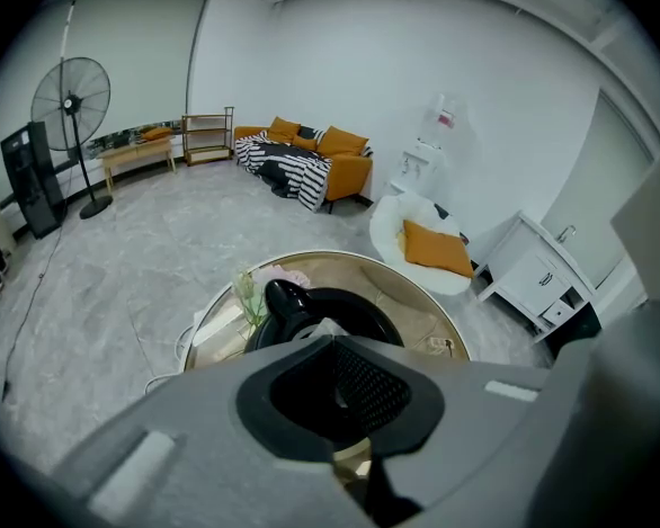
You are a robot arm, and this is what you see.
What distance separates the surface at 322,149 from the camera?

168.8 centimeters

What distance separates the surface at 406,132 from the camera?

128.9 centimeters

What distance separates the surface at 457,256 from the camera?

105.9 centimeters

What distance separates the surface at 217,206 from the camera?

124.5 centimeters

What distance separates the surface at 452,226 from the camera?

124.4 centimeters

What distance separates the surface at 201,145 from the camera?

184.3 centimeters

